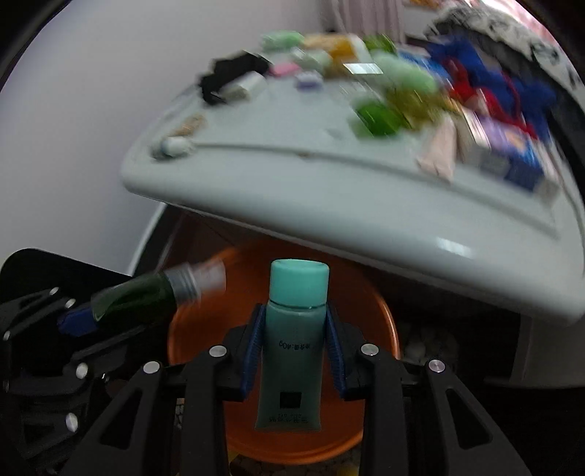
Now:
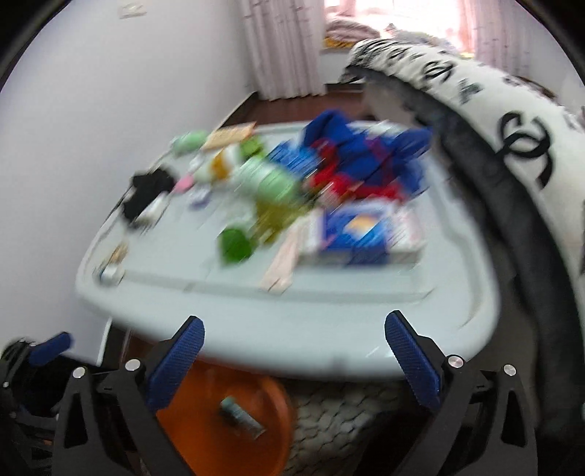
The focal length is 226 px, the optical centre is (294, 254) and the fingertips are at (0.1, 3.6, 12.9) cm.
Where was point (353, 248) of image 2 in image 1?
[515, 162]
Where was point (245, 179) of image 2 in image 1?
[384, 63]
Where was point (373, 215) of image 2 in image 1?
[522, 140]
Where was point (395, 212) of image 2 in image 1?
[536, 146]
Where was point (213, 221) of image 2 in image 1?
[334, 100]
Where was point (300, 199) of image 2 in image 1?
[443, 100]
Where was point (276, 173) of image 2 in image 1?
[418, 67]
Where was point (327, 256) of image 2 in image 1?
[488, 161]
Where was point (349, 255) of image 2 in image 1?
[507, 168]
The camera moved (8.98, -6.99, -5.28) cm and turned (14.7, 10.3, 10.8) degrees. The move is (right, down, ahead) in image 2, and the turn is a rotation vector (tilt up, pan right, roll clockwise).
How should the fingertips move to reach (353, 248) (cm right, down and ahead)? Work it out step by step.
Same point in image 1: (515, 162)
Lens distortion: too large to triangulate
Depth by eye: about 20.0 cm
Right of the camera = (x - centre x) * depth / focal length = (353 - 294) * 20.0 / 226 = 5.2 cm
Down from the camera = (y - centre y) * depth / focal length = (248 - 254) * 20.0 / 226 = -0.5 cm
From the fingertips = (right, down, depth) - fingertips = (5.2, -0.5, 20.0) - (0.1, 3.6, 12.9) = (5.1, -4.1, 7.1) cm
Would closing now pinch that exact spot? no
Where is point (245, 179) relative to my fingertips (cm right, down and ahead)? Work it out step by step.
Same point in image 1: (384, 63)
Lens distortion: too large to triangulate
Depth by eye: about 28.9 cm
Right of the camera: about -6.7 cm
Down from the camera: about -10.1 cm
From the fingertips = (right, down, depth) - fingertips = (-6.7, -10.1, 28.9) - (0.1, 3.6, 12.9) = (-6.8, -13.7, 16.0) cm
Would closing now pinch that exact spot? no
